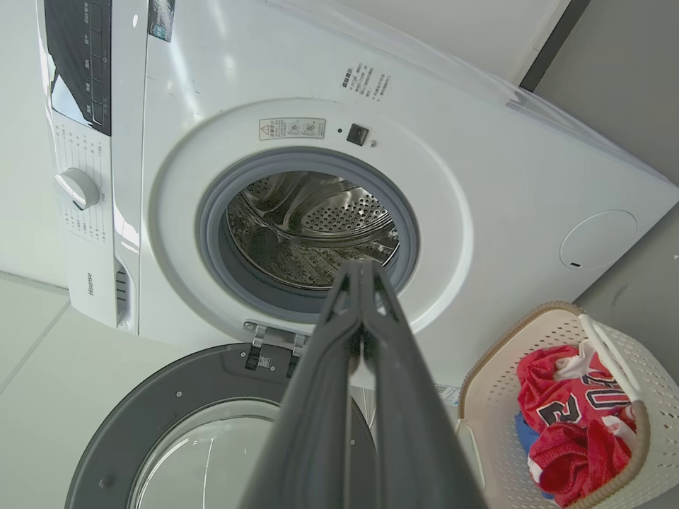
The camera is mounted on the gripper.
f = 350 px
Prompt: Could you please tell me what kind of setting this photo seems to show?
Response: It looks like an indoor laundry area with pale walls.

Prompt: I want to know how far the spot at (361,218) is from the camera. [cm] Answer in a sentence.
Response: The depth is 95.4 centimeters.

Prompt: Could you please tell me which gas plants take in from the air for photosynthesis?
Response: Plants take in carbon dioxide for photosynthesis.

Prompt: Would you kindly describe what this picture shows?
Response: A gripper points toward a white front-loading washing machine with its round door open, next to a light-coloured basket holding red and white clothing and something blue.

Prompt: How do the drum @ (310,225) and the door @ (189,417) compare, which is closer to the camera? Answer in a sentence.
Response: The door is closer to the camera.

